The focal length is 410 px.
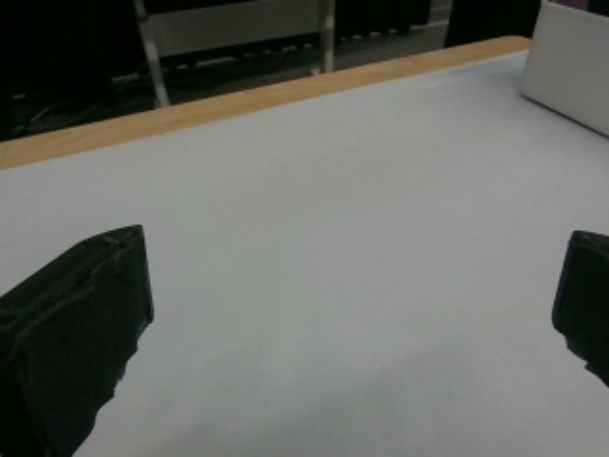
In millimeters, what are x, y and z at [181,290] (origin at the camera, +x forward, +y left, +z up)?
(250, 74, -37)

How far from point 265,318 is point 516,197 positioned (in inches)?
8.52

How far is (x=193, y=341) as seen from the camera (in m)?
0.224

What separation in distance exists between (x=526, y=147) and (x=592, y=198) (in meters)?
0.078

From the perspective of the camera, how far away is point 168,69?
203.7 centimetres

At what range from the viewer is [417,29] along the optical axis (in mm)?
2570

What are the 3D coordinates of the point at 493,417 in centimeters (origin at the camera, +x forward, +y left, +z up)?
(19.1, -8.9, -8.9)

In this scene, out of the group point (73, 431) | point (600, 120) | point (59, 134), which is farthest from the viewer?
point (59, 134)

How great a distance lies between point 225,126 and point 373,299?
0.239 m

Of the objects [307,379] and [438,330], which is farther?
[438,330]

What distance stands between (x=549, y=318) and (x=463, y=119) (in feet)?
0.789

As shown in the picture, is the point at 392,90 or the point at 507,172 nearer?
the point at 507,172

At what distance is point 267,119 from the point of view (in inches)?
16.18

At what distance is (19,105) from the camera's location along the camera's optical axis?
5.903ft

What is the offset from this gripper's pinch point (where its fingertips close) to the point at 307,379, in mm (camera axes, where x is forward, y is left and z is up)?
(93, 11, -68)

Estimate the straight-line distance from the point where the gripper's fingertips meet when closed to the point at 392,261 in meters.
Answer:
0.160

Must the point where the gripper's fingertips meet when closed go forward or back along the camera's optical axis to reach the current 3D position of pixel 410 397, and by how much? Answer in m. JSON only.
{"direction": "forward", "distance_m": 0.086}

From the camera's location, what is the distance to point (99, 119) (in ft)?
5.634

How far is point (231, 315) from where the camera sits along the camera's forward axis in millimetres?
237

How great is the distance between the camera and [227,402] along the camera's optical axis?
0.652 ft

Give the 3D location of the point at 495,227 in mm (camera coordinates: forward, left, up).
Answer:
(290, -136, 1)

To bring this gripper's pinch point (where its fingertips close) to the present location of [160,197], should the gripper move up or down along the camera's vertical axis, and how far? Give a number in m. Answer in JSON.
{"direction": "up", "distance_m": 0.032}

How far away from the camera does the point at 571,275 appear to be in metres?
0.083

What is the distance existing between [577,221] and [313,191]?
0.195 meters

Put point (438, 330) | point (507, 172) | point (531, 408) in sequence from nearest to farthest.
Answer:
1. point (531, 408)
2. point (438, 330)
3. point (507, 172)

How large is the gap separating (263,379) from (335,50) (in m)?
2.361

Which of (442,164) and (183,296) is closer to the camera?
(183,296)
